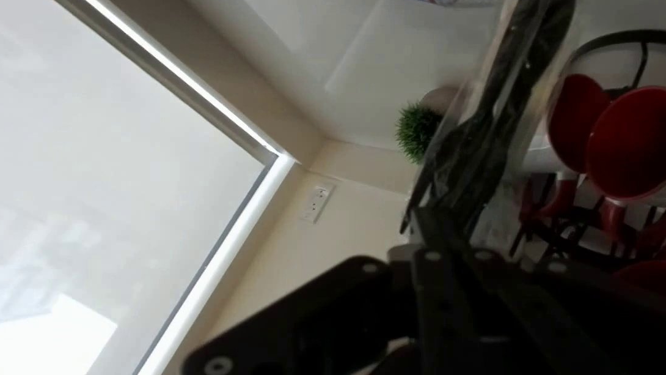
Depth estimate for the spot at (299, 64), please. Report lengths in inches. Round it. approx. 34 in
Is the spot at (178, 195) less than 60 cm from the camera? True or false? false
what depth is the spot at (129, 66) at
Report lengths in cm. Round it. approx. 94 cm
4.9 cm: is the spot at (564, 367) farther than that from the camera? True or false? true
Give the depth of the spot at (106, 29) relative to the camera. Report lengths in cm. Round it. approx. 91 cm
